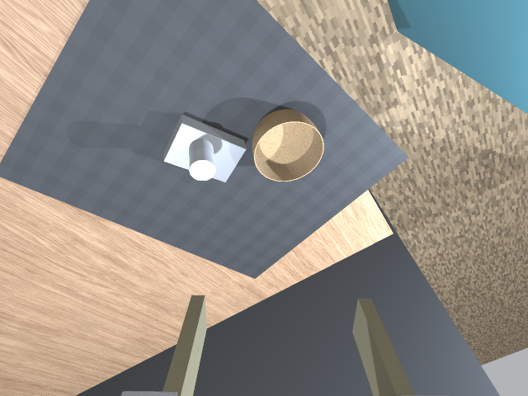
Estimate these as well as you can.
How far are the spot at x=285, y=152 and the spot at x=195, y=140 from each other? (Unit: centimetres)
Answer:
13.5 centimetres
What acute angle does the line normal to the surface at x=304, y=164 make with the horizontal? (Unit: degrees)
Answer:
4 degrees
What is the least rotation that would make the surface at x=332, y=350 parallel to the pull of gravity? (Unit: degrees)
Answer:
0 degrees
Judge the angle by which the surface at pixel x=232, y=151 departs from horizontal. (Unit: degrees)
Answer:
0 degrees
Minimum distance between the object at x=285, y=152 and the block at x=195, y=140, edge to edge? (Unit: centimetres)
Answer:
0.8 centimetres
